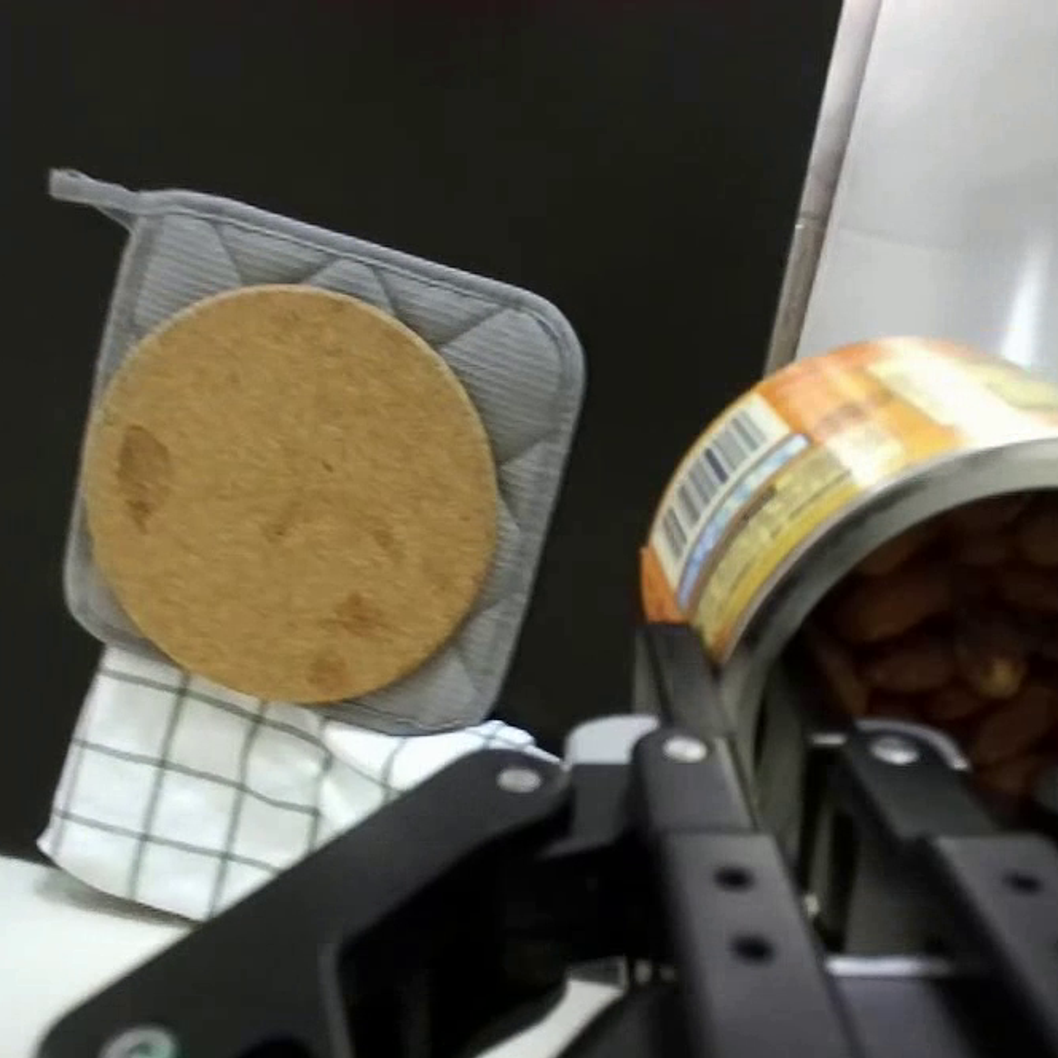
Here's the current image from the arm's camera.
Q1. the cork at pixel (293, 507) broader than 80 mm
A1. Yes.

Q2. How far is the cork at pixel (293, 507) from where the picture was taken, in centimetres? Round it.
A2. 51 cm.

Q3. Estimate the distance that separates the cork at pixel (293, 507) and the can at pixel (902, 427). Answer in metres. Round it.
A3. 0.38 m.

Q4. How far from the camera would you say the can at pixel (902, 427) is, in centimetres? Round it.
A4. 16 cm.

